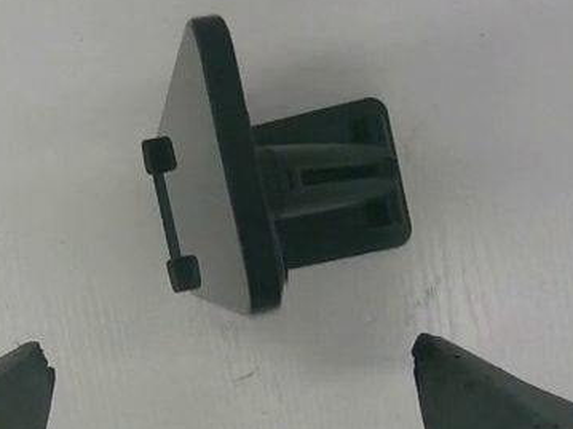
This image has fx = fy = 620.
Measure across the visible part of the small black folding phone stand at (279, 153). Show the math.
True size ≈ 11.0 cm
Endpoints: (155, 180), (390, 130)
Size in pixels = √((390 − 155)² + (180 − 130)²) = 240 px
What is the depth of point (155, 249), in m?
0.32
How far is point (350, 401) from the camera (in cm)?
30.3
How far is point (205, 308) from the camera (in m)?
0.31
